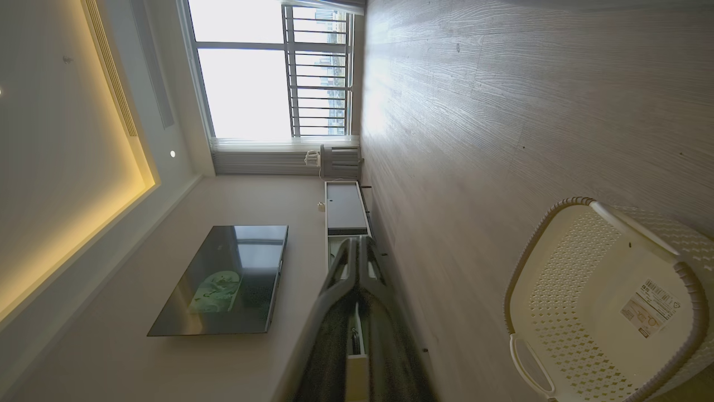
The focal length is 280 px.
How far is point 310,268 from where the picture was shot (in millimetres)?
2154

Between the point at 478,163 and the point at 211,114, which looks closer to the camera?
the point at 478,163

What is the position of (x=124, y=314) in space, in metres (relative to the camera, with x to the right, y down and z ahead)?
(-1.602, 0.803, 1.839)

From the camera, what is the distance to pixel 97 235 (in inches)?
85.34

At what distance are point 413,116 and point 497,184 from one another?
2.710 feet

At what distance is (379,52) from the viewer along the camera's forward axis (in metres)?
2.305

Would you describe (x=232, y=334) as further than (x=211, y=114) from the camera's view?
No

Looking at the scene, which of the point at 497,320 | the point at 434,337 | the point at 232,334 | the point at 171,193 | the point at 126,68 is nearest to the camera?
the point at 497,320

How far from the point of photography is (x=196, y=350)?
160.5cm

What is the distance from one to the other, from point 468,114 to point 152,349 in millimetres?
2129

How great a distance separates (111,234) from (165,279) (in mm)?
808

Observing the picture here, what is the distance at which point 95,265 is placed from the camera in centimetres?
217.9

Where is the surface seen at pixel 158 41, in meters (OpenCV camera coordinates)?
(-2.274, -1.808, 3.062)

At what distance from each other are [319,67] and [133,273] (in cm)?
291.2

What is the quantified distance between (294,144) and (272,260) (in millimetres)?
1813

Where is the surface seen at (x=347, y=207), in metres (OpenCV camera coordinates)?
(-0.067, 0.075, 2.254)

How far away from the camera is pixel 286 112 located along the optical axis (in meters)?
3.650

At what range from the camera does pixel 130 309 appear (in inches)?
73.88

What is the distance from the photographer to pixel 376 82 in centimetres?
242.7

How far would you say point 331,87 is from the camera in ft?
11.517

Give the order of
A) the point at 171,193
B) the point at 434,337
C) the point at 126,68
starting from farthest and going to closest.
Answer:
the point at 171,193, the point at 126,68, the point at 434,337

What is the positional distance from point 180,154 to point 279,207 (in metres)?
1.661
